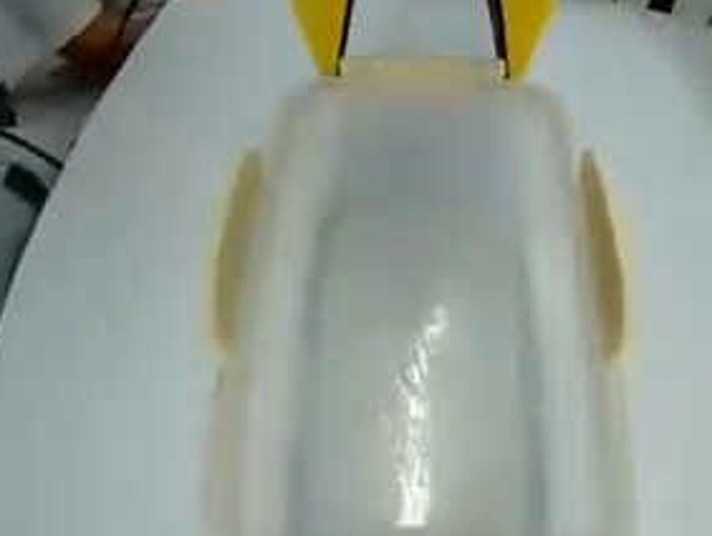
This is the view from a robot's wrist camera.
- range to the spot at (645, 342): 242 millimetres.
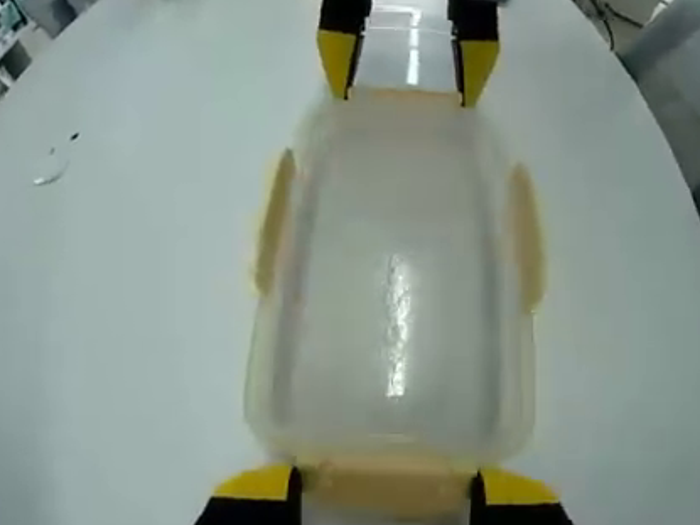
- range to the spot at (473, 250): 174 millimetres.
